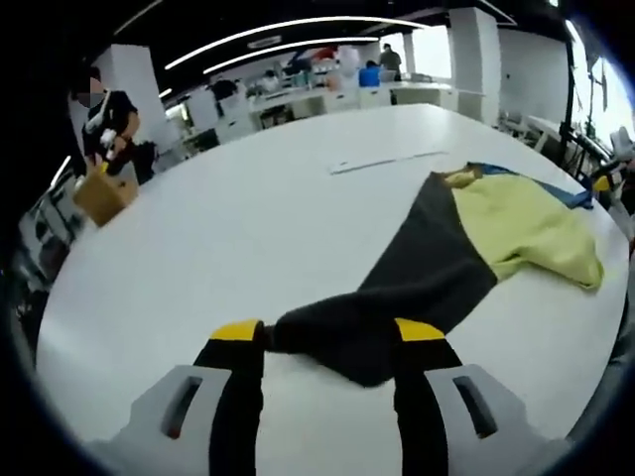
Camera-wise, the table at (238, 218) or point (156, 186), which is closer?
the table at (238, 218)
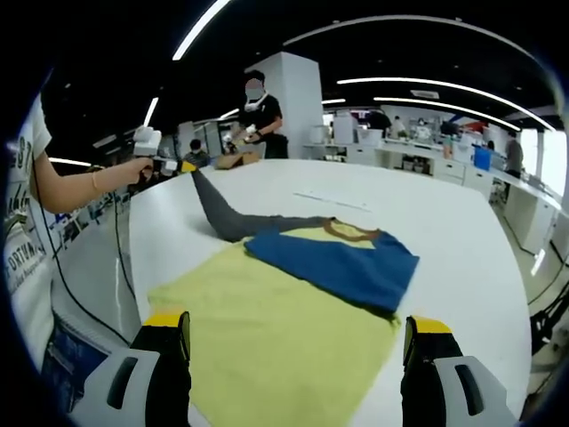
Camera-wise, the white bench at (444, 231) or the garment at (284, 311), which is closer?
the garment
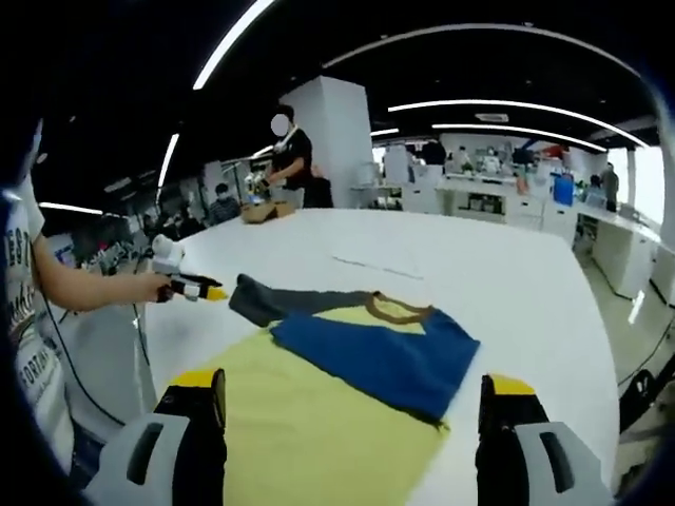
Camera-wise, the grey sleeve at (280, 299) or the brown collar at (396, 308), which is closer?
the brown collar
